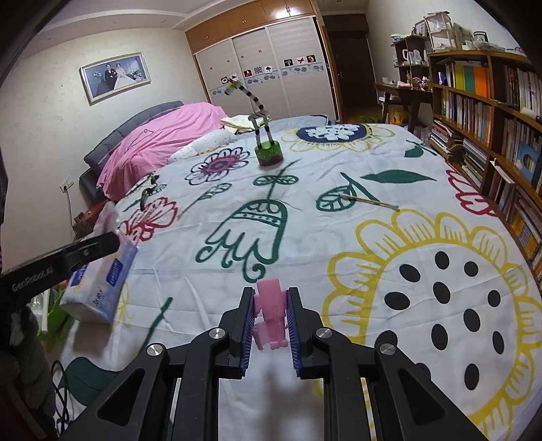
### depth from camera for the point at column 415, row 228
17 cm

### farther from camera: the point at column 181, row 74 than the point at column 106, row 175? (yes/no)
Yes

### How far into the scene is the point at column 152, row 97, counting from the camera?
212 cm

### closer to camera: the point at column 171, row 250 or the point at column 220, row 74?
The point at column 171, row 250

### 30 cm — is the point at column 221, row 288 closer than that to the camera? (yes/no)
Yes

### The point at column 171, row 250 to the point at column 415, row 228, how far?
28 cm

